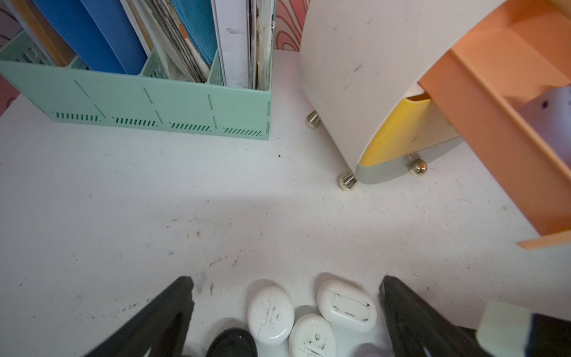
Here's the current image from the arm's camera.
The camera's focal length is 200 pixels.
[request] Which direction, left or right, aligns the end effector with the mint-green file holder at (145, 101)?
[reply] For the mint-green file holder, it's left.
[request] Is the mint-green file holder still farther away than 100 mm along the line the tool tip is pointing?
[reply] Yes
